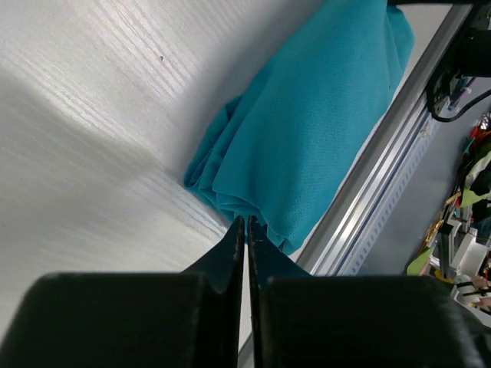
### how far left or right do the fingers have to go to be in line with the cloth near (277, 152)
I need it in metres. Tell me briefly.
About 0.019 m to the right.

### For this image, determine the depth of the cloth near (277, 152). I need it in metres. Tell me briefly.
0.164 m from the camera.

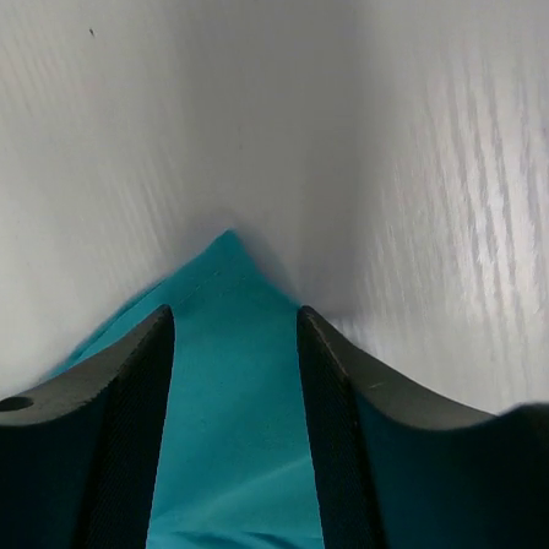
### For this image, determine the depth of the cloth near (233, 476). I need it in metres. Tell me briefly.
0.179 m from the camera.

